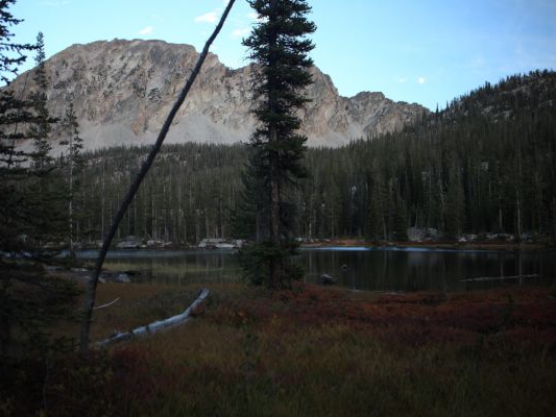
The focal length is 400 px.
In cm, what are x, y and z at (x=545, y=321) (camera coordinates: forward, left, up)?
(1027, -672, -285)

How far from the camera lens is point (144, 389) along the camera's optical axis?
5.00m

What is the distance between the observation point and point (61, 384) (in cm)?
470

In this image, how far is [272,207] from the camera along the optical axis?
1847 cm

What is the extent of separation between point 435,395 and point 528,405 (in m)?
1.04

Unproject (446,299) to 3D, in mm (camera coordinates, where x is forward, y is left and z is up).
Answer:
(20138, -8390, -4535)

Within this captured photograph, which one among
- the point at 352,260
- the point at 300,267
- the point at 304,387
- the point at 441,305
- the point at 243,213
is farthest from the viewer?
the point at 352,260

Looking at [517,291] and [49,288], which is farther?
[517,291]

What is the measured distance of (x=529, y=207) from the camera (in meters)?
79.3

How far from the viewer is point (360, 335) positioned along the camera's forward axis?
9034mm

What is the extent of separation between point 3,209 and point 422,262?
4681 cm

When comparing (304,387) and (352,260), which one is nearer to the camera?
(304,387)

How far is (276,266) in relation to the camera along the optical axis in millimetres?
18817

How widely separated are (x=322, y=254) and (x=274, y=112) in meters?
49.4

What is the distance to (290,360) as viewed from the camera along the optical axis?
680 centimetres

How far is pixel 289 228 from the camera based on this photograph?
63.3 feet

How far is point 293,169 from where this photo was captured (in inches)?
738

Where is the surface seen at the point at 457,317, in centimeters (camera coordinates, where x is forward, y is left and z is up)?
(1158, -512, -311)

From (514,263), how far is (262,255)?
3780 centimetres

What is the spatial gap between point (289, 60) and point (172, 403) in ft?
54.5

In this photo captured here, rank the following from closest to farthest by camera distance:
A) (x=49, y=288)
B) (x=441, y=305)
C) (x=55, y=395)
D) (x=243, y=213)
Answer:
(x=55, y=395) → (x=49, y=288) → (x=441, y=305) → (x=243, y=213)

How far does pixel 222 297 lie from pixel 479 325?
8551 millimetres

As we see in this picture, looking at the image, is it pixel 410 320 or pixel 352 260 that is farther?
pixel 352 260
